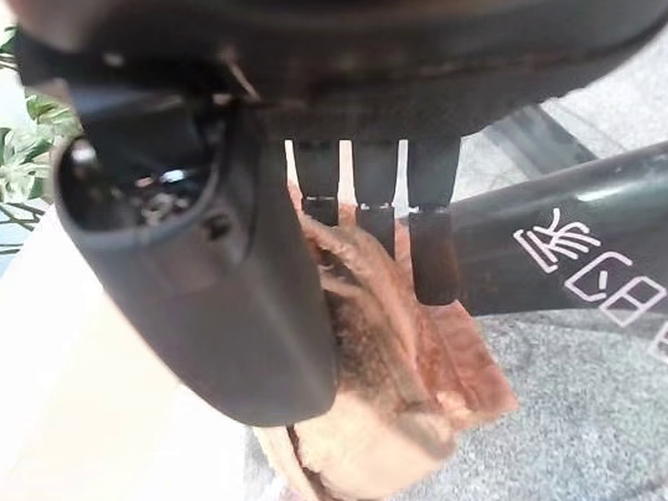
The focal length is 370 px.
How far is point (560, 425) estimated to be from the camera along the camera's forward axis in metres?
0.393

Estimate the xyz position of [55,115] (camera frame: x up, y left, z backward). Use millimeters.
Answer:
(421, 870, -1159)

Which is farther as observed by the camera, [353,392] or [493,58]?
[353,392]

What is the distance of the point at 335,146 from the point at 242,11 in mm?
62

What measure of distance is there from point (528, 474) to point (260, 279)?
1.486ft

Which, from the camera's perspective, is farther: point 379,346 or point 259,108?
point 379,346

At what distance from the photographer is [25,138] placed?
1159 millimetres

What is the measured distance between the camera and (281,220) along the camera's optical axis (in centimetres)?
6.5

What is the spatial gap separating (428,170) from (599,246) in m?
0.090

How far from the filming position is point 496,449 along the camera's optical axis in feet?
1.369

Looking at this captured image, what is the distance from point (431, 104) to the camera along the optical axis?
0.063m

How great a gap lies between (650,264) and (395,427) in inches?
4.23

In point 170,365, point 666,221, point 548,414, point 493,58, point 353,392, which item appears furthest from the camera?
point 548,414

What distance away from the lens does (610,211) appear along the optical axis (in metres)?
0.143

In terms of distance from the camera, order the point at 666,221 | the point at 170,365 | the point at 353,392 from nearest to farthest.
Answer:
the point at 170,365 → the point at 353,392 → the point at 666,221

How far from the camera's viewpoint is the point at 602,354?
40.3 centimetres

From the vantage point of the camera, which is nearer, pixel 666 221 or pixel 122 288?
pixel 122 288

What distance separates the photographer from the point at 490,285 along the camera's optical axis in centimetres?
16.3

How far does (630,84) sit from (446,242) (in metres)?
0.647

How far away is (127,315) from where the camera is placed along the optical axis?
0.206 feet

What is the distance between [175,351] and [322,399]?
0.038 meters

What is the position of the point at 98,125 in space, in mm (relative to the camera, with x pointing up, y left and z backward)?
(17, 32, -51)

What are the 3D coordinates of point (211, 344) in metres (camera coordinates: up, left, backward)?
(-0.017, 0.022, -0.068)
